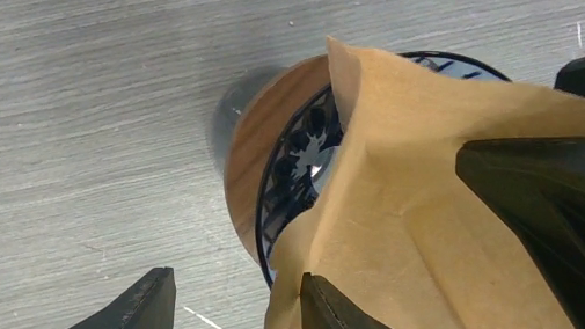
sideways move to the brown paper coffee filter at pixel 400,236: Right 5cm.
